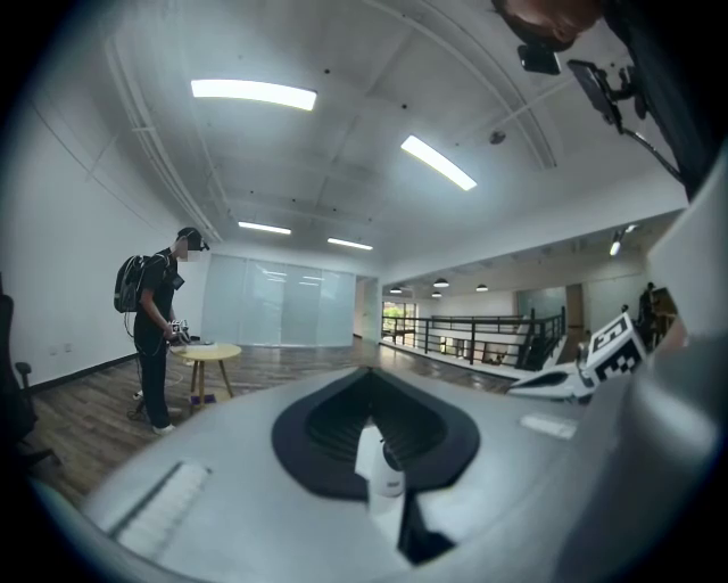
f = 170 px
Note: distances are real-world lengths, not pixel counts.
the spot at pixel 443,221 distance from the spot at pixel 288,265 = 387.6 cm
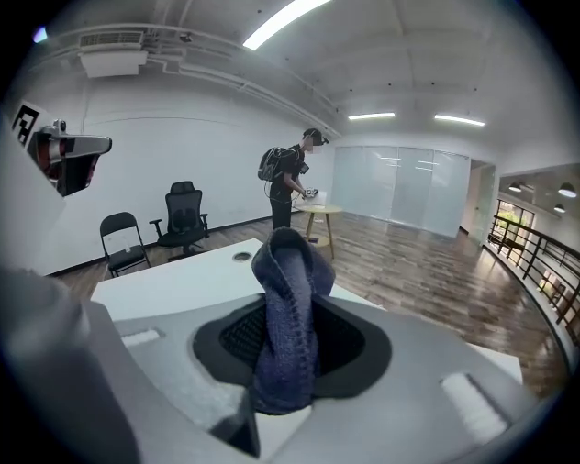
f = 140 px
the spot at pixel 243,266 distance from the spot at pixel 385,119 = 478.9 cm
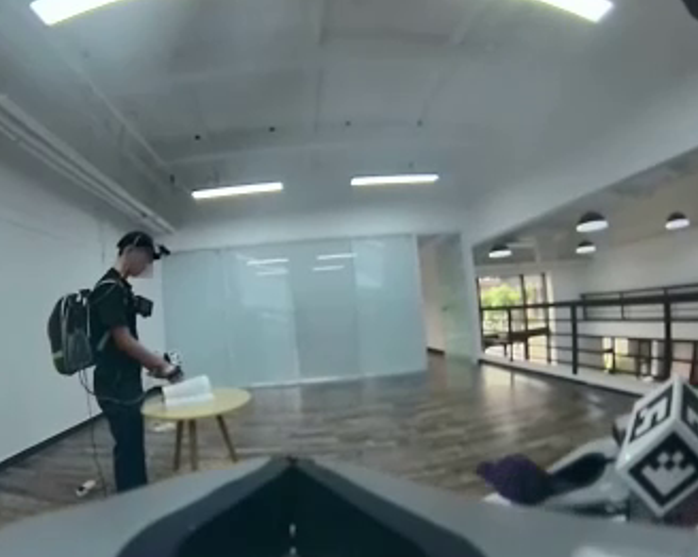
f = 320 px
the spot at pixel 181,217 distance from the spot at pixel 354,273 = 270.7 cm
